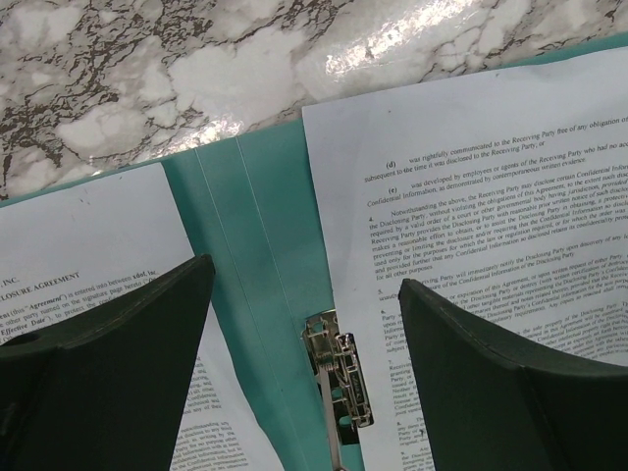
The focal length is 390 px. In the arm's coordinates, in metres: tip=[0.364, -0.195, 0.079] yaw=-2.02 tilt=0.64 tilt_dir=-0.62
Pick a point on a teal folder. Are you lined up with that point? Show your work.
Teal folder: pixel (242, 190)
Going straight down, the gripper lands at: (290, 248)
Offset right in the picture ≈ -0.024 m
Offset up in the picture ≈ 0.032 m
Picture right, in the arm's axes = (cos(yaw), sin(yaw)) = (cos(-2.02), sin(-2.02)) = (-0.434, -0.901)
Picture up, in the arm's axes = (-sin(yaw), cos(yaw)) = (0.901, -0.434)
Move = offset right * picture right + offset up * picture up = -0.024 * (-0.434, -0.901) + 0.032 * (0.901, -0.434) = (0.039, 0.008) m
Target = tip + move = (0.364, -0.195) + (0.039, 0.008) = (0.403, -0.187) m
Distance to move = sqrt(0.039^2 + 0.008^2) = 0.040 m
Lined up (within 0.02 m)? 0.040 >= 0.02, so no
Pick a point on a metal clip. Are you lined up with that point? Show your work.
Metal clip: pixel (332, 350)
Going straight down, the gripper lands at: (290, 248)
Offset right in the picture ≈ 0.022 m
Offset up in the picture ≈ -0.062 m
Picture right, in the arm's axes = (cos(yaw), sin(yaw)) = (cos(-2.02), sin(-2.02)) = (-0.434, -0.901)
Picture up, in the arm's axes = (-sin(yaw), cos(yaw)) = (0.901, -0.434)
Move = offset right * picture right + offset up * picture up = 0.022 * (-0.434, -0.901) + (-0.062) * (0.901, -0.434) = (-0.065, 0.007) m
Target = tip + move = (0.364, -0.195) + (-0.065, 0.007) = (0.299, -0.188) m
Distance to move = sqrt((-0.065)^2 + 0.007^2) = 0.065 m
Lined up (within 0.02 m)? 0.065 >= 0.02, so no
